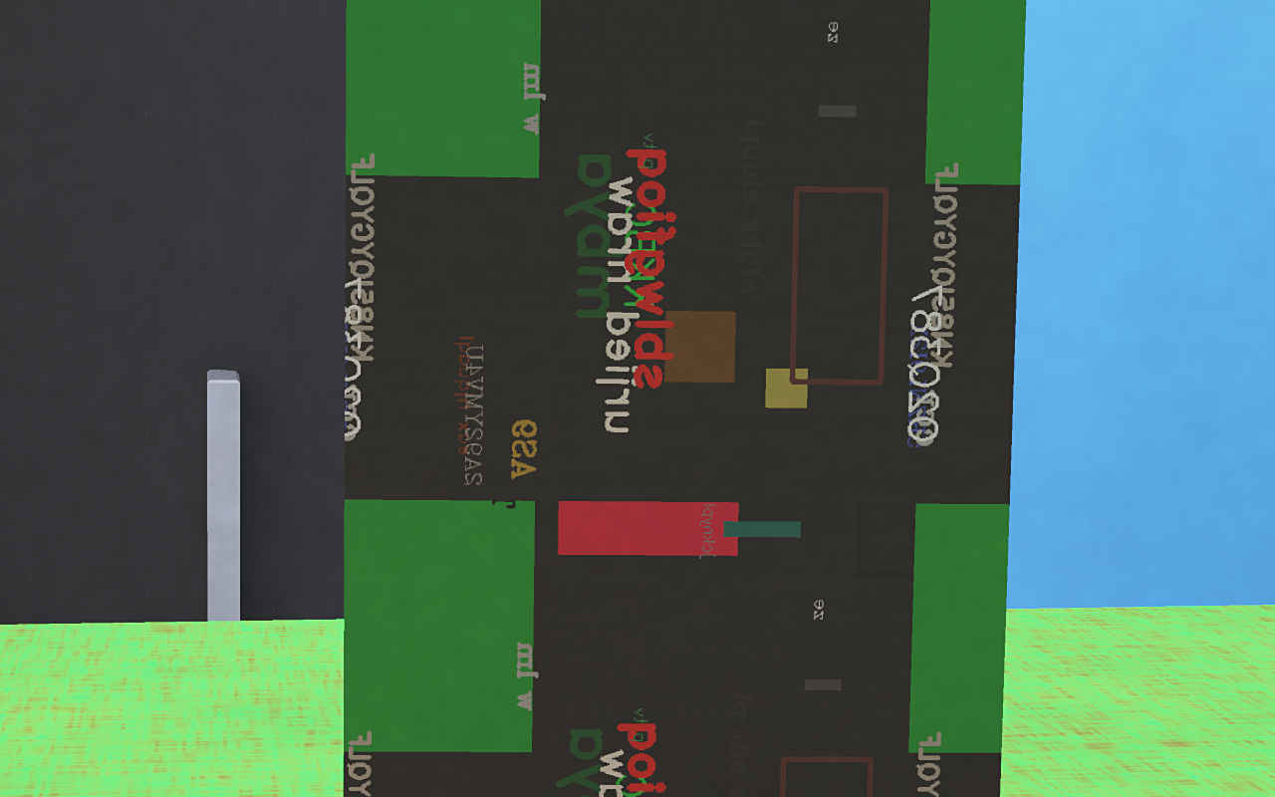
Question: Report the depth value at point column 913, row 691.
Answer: 14.4 inches

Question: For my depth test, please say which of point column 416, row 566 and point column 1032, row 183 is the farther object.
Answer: point column 1032, row 183

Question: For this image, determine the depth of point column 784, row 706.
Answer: 14.4 inches

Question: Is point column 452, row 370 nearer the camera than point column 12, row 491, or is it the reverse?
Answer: point column 452, row 370

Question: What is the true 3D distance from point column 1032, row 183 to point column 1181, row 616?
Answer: 65.0 inches

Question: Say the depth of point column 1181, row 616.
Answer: 28.8 inches

